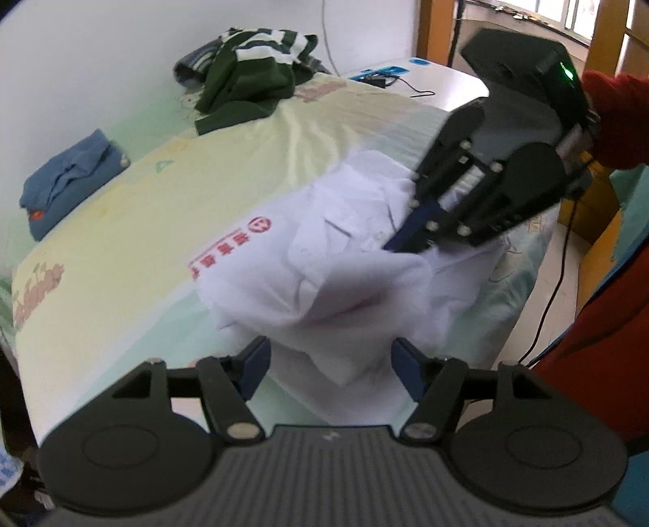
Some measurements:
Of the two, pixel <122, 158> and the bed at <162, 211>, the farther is pixel <122, 158>.
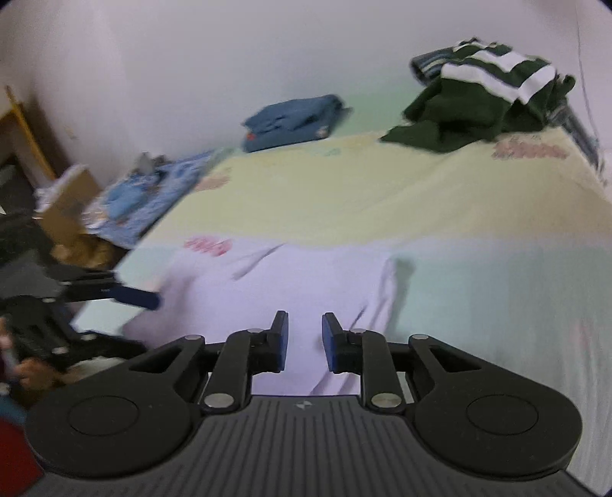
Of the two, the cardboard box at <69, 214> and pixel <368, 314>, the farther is the cardboard box at <69, 214>.
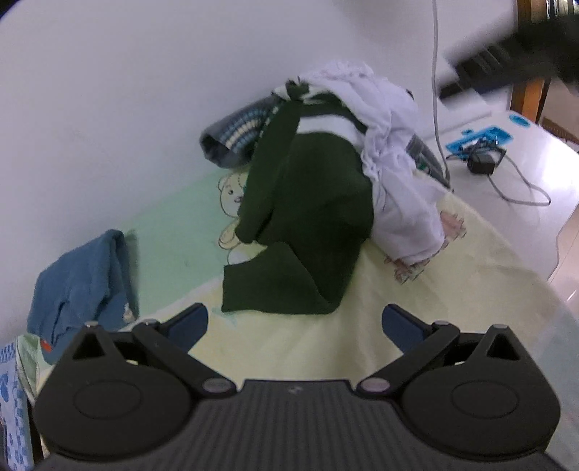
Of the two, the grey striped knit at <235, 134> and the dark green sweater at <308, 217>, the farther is the grey striped knit.
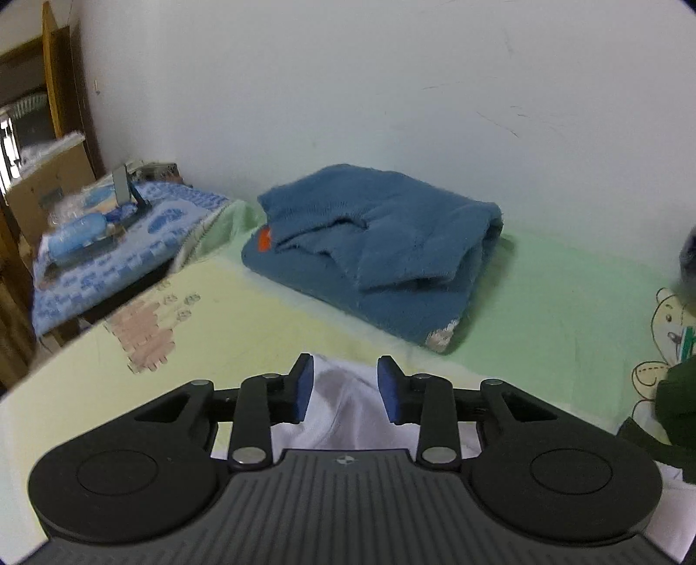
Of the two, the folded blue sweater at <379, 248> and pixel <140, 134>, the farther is pixel <140, 134>.
